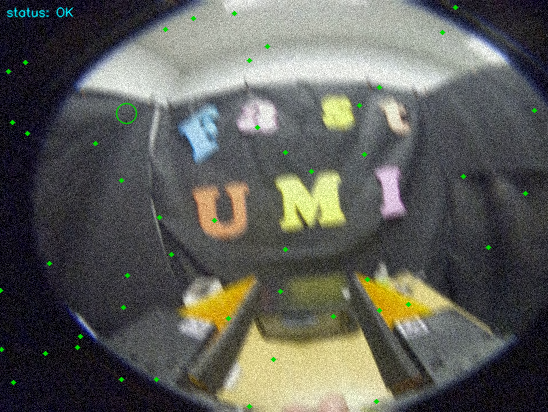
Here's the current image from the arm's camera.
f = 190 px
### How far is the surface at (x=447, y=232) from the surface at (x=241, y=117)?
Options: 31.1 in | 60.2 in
60.2 in

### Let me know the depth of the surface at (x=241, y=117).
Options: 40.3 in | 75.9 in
40.3 in

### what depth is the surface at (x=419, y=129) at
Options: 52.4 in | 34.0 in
34.0 in

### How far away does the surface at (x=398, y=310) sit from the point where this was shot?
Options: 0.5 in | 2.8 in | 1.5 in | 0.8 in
2.8 in

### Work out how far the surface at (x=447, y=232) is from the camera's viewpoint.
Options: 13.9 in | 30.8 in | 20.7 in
30.8 in

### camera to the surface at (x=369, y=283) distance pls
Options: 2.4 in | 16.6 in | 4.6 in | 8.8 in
4.6 in

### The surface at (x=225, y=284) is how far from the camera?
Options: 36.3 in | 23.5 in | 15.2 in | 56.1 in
36.3 in

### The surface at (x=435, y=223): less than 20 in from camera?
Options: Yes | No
No

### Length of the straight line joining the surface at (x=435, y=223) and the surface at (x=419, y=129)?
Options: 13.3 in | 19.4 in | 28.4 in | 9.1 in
28.4 in

